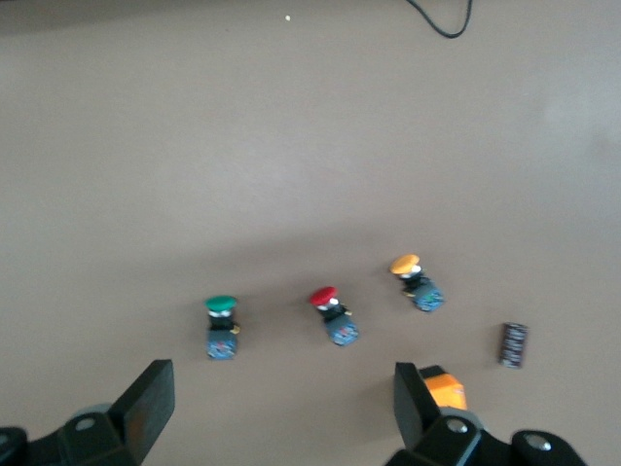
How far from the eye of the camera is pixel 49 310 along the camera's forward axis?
49.2cm

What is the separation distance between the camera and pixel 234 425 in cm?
53.3

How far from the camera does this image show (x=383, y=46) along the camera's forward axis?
510mm

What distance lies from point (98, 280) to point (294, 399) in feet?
1.03

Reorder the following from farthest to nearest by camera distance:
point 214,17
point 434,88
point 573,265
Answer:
1. point 573,265
2. point 434,88
3. point 214,17

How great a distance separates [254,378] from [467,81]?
20.33 inches

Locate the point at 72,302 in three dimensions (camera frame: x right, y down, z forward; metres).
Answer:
(-0.314, 0.091, 0.494)

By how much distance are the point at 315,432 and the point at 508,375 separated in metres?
0.31

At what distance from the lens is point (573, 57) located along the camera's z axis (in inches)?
21.27

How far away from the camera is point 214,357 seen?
495mm

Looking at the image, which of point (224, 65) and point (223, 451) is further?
point (223, 451)

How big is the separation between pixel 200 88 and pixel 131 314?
0.31m

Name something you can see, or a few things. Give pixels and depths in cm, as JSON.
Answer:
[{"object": "small black chip", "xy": [514, 342], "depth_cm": 54.3}]

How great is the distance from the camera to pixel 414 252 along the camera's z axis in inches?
21.22

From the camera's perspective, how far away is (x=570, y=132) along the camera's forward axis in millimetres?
550

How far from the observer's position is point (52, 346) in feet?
1.63

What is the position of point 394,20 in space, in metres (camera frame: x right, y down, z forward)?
(0.114, -0.288, 0.508)
